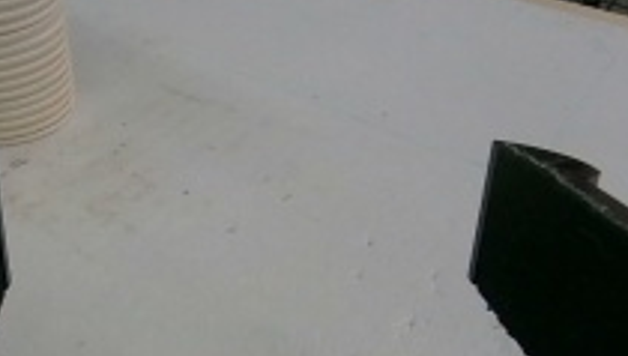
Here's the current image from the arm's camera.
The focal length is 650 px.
### How far does the camera sit from the point at x=303, y=178?
a. 14.5 centimeters b. 3.4 centimeters c. 30.1 centimeters d. 7.0 centimeters
c

### How far back is the point at x=539, y=55 relative to the point at x=605, y=309, as seen by the camera?
a. 7.5 centimeters b. 15.7 centimeters c. 32.9 centimeters
c

### Quick one: depth of the point at x=420, y=61?
a. 40.1 centimeters b. 21.9 centimeters
a

### For the point at x=201, y=195 and the point at x=246, y=321, how much farther from the camera is the first?
a. 5.2 centimeters b. 3.0 centimeters c. 15.9 centimeters d. 9.1 centimeters
a

### What's the as-the-crow-flies distance from the point at x=605, y=309 to the point at x=246, y=321?
a. 15.8 centimeters b. 7.5 centimeters c. 33.0 centimeters d. 3.6 centimeters
a

